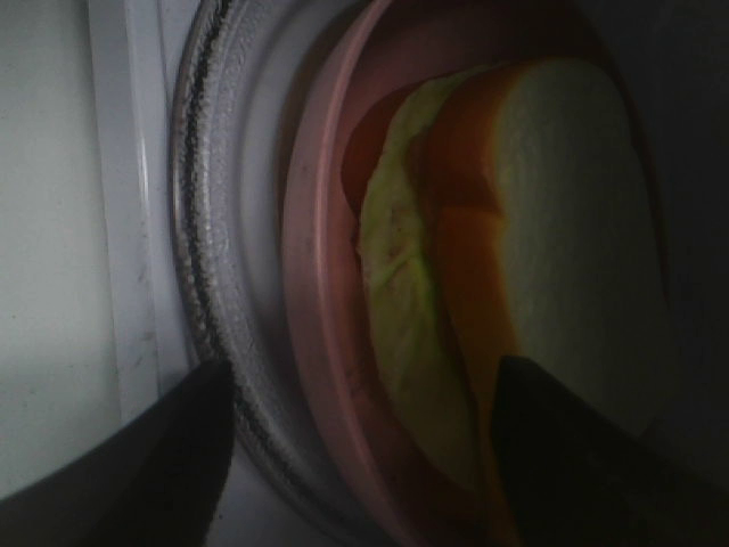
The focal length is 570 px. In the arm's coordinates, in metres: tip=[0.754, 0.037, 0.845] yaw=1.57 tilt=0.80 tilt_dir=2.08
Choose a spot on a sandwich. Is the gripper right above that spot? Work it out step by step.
Sandwich: pixel (547, 228)
Going straight down, the gripper lands at: (328, 390)
Error right in the picture ≈ 0.067 m
Error up in the picture ≈ 0.039 m
Picture right, in the arm's axes = (cos(yaw), sin(yaw)) = (cos(1.57), sin(1.57)) = (0.001, 1.000)
Picture up, in the arm's axes = (-sin(yaw), cos(yaw)) = (-1.000, 0.001)
Move = error right × picture right + error up × picture up = 0.067 × (0.001, 1.000) + 0.039 × (-1.000, 0.001) = (-0.039, 0.067) m
Target = tip + move = (0.754, 0.037) + (-0.039, 0.067) = (0.715, 0.104) m
Length of the move = √((-0.039)² + 0.067²) = 0.078 m
Lined up (within 0.02 m)? 0.078 ≥ 0.02, so no
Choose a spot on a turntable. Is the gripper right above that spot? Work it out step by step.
Turntable: pixel (218, 228)
Going straight down, the gripper lands at: (328, 390)
Error right in the picture ≈ -0.009 m
Error up in the picture ≈ 0.037 m
Picture right, in the arm's axes = (cos(yaw), sin(yaw)) = (cos(1.57), sin(1.57)) = (0.001, 1.000)
Picture up, in the arm's axes = (-sin(yaw), cos(yaw)) = (-1.000, 0.001)
Move = error right × picture right + error up × picture up = -0.009 × (0.001, 1.000) + 0.037 × (-1.000, 0.001) = (-0.037, -0.009) m
Target = tip + move = (0.754, 0.037) + (-0.037, -0.009) = (0.717, 0.028) m
Length of the move = √((-0.037)² + (-0.009)²) = 0.038 m
Lined up (within 0.02 m)? 0.038 ≥ 0.02, so no
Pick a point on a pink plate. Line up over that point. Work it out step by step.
Pink plate: pixel (313, 286)
Going straight down, the gripper lands at: (328, 390)
Error right in the picture ≈ -0.003 m
Error up in the picture ≈ 0.024 m
Picture right, in the arm's axes = (cos(yaw), sin(yaw)) = (cos(1.57), sin(1.57)) = (0.001, 1.000)
Picture up, in the arm's axes = (-sin(yaw), cos(yaw)) = (-1.000, 0.001)
Move = error right × picture right + error up × picture up = -0.003 × (0.001, 1.000) + 0.024 × (-1.000, 0.001) = (-0.024, -0.003) m
Target = tip + move = (0.754, 0.037) + (-0.024, -0.003) = (0.730, 0.034) m
Length of the move = √((-0.024)² + (-0.003)²) = 0.024 m
Already lined up (within 0.02 m)? 0.024 ≥ 0.02, so no
